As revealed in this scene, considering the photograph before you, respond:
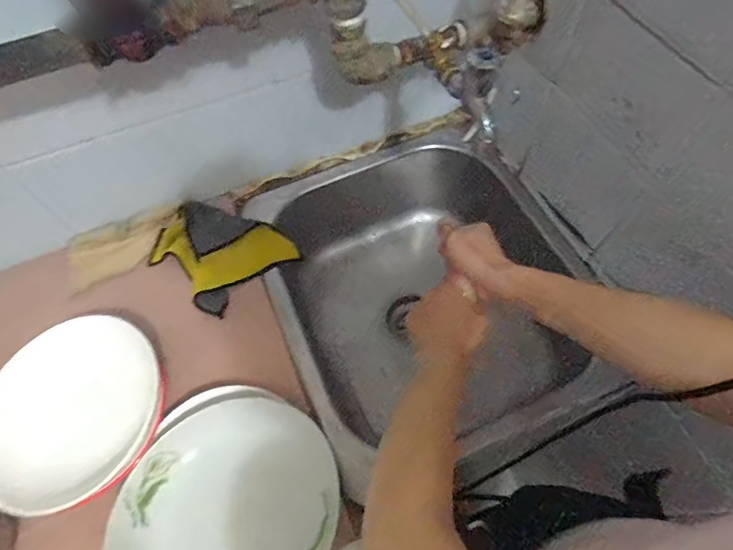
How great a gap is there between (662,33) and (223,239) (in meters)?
0.50

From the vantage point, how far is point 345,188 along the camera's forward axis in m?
0.73

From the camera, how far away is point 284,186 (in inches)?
24.93

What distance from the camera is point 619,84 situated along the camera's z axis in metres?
0.44

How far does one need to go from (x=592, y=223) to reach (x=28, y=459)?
613mm

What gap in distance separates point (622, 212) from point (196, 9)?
44.6 cm

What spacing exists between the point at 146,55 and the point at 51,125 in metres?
0.19

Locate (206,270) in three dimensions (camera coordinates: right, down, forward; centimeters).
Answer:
(-19.7, -0.5, 57.6)

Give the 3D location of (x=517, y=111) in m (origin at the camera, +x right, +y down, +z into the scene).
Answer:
(0.183, -0.197, 0.562)

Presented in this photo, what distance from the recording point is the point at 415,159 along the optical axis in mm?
677

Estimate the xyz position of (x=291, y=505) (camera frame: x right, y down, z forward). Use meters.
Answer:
(-0.067, 0.204, 0.412)

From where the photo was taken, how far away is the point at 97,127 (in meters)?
0.51

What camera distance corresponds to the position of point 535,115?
1.788ft

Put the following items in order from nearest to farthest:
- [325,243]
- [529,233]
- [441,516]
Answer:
1. [441,516]
2. [529,233]
3. [325,243]

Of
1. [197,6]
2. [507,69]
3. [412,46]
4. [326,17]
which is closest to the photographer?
[197,6]

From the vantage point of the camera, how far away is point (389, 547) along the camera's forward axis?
11.34 inches

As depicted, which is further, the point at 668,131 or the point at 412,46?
the point at 412,46

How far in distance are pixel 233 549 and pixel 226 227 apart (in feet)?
1.21

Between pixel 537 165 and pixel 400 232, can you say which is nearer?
pixel 537 165

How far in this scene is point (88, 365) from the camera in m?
0.46

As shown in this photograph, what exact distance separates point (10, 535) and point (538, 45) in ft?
2.33

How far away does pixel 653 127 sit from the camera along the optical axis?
421mm

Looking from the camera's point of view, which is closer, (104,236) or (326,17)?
(326,17)
